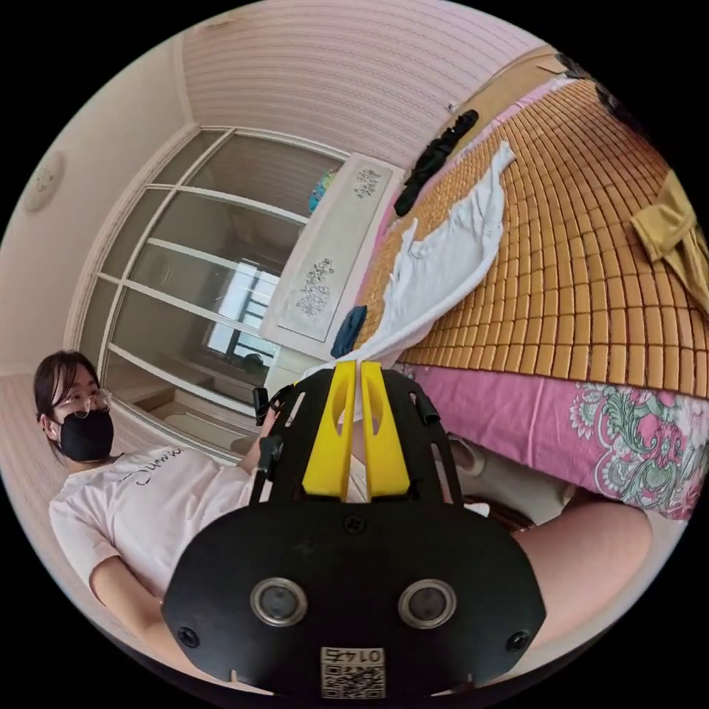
### Estimate the distance between the camera and the spot at pixel 331,241. (Unit: centimetres) Round it. Say it as you would aloud.
One hundred thirty-one centimetres.

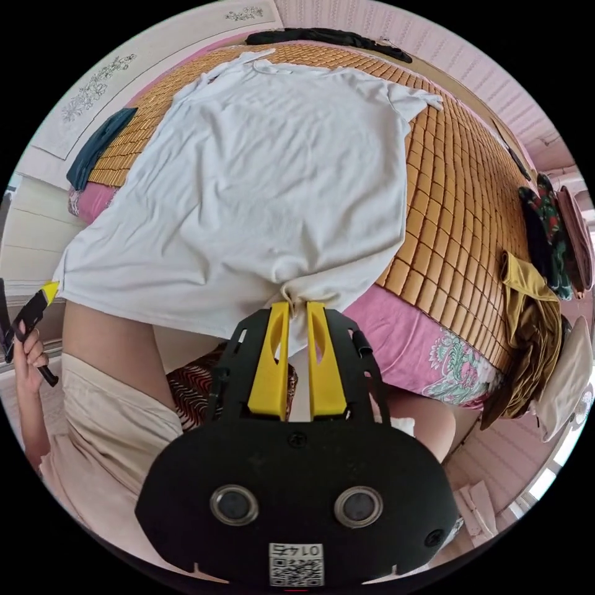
### Estimate the distance between the camera and the spot at pixel 307,256. (Unit: centimetres) Round it. Say it as you would aloud.
Fourteen centimetres.

